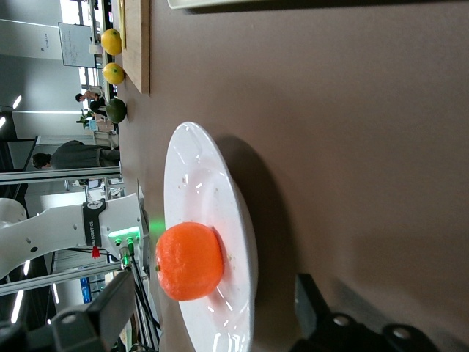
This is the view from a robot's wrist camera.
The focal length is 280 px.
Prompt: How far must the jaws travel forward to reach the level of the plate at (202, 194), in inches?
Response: 5.8 in

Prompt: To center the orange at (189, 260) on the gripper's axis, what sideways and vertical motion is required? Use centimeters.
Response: left by 3.0 cm, down by 2.5 cm

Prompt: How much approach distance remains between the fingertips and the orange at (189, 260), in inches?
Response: 3.4 in

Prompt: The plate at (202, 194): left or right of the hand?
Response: left

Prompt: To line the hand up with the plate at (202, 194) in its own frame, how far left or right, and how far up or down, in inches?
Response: left by 0.9 in, up by 0.9 in

